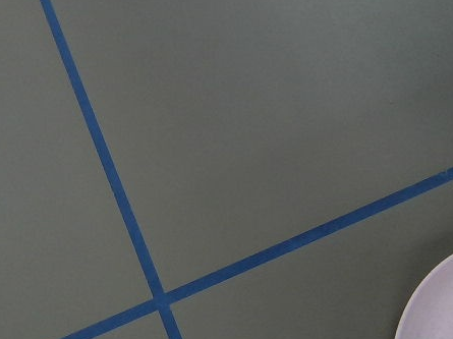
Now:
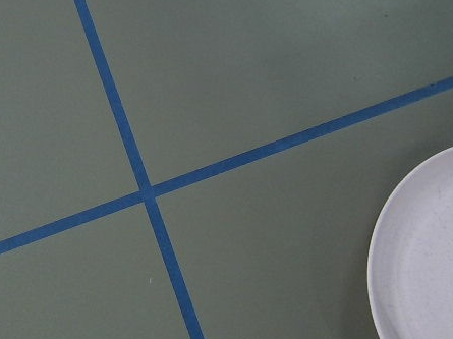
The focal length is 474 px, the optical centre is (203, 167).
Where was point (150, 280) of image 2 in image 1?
out of view
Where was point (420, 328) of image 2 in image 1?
out of view
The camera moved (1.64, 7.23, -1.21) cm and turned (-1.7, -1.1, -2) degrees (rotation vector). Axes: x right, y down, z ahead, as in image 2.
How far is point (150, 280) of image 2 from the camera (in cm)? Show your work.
In image 1: out of view, so can't triangulate
Depth by eye ≈ 37.5 cm
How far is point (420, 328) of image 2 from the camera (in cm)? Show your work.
In image 1: out of view, so can't triangulate
Depth by eye ≈ 35.4 cm
